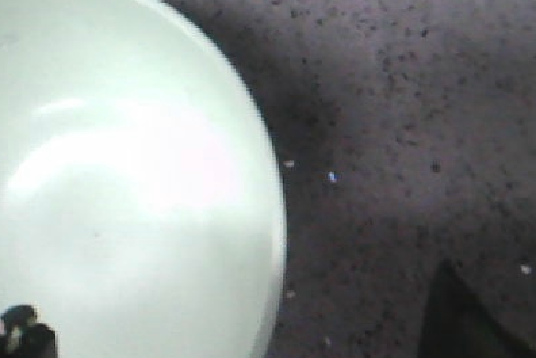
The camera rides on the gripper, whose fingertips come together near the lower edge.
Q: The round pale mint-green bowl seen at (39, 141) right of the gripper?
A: no
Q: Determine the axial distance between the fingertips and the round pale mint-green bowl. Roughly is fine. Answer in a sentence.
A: The round pale mint-green bowl lies ahead of the gripper tips, along the gripper axis, by 111mm.
